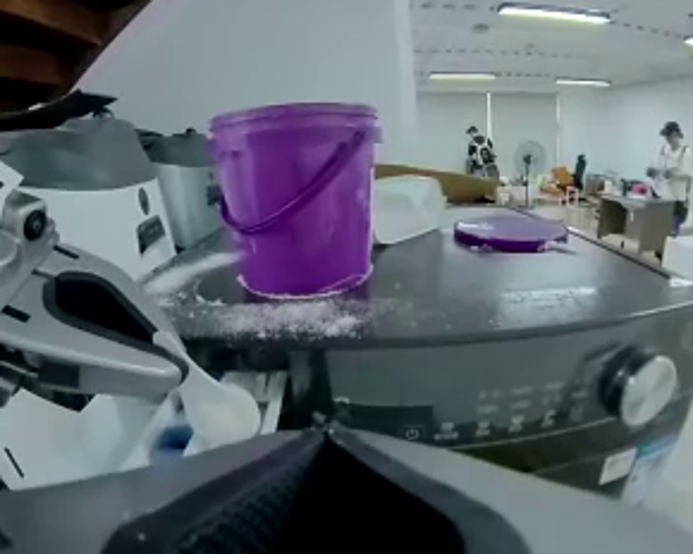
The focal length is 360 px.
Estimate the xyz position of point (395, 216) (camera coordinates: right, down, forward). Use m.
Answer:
(0.069, -0.085, 0.497)

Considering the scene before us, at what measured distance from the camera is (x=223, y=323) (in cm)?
27.4

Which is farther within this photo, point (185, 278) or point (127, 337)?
point (185, 278)

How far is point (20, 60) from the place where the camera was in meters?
1.020

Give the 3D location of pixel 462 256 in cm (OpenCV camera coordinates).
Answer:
(13.6, -2.3, 41.3)

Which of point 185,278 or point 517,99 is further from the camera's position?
point 517,99

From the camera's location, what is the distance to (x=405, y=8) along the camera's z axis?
63.47 inches

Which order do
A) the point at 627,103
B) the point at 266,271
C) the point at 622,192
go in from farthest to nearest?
1. the point at 627,103
2. the point at 622,192
3. the point at 266,271

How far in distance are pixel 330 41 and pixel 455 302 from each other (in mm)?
1580

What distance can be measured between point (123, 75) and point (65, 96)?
1218 mm

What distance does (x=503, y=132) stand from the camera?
498.5 cm

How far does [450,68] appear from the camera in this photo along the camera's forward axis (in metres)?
4.352

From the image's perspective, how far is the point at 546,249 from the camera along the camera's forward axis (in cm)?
42.2

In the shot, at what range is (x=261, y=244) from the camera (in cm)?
31.5

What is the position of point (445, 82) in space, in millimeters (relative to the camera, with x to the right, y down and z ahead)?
(1445, -2766, 4655)

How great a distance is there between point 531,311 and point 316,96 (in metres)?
1.540

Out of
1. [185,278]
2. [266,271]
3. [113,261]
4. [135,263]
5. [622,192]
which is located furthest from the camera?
[622,192]

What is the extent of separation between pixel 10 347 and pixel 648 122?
20.905ft

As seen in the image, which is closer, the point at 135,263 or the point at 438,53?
the point at 135,263

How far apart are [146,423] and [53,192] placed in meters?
0.366

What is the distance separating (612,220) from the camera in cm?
400.6

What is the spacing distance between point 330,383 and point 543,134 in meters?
6.109

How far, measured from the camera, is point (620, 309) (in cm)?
25.8
